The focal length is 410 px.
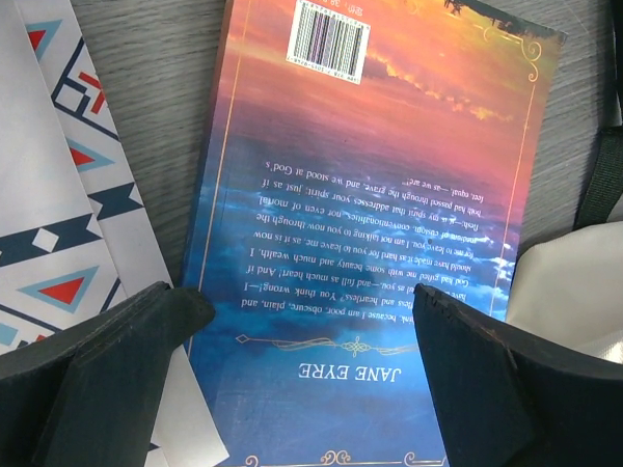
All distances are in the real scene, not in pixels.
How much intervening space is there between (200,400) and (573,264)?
209mm

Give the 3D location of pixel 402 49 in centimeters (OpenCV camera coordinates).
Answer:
(3.5, -7.1, 15.7)

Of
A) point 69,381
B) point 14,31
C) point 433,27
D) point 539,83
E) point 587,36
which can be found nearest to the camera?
point 69,381

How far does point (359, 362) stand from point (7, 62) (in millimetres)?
163

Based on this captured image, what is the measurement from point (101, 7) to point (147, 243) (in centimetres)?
8.4

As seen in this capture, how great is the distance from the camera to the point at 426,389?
17.8cm

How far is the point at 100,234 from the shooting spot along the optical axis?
0.145m

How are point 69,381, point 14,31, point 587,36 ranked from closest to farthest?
1. point 69,381
2. point 14,31
3. point 587,36

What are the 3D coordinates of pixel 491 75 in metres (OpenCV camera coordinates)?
(0.076, -0.067, 0.173)

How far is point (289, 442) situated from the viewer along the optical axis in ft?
0.515

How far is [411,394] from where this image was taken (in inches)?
6.91

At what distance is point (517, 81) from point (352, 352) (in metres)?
0.136

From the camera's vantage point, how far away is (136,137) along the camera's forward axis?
0.489 ft

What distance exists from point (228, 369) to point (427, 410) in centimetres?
9.2

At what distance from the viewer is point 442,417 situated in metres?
0.118

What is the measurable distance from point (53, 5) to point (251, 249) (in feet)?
0.343

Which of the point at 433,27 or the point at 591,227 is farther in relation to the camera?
the point at 591,227

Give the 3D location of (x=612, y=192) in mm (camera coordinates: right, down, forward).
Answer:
(187, -25, 254)

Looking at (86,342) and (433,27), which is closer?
(86,342)

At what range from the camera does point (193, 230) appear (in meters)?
0.139

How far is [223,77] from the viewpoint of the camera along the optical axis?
0.136m

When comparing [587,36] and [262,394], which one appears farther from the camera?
[587,36]

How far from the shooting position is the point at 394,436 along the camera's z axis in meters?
0.174
